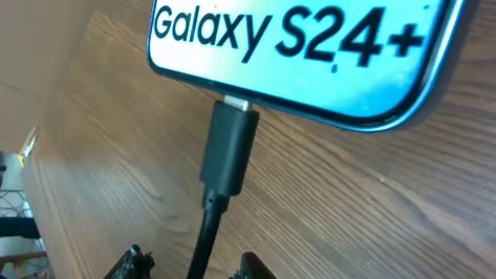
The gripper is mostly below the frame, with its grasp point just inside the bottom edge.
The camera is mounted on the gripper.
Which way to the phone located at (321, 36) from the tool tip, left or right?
To line up with the phone located at (321, 36), the gripper must shift right.

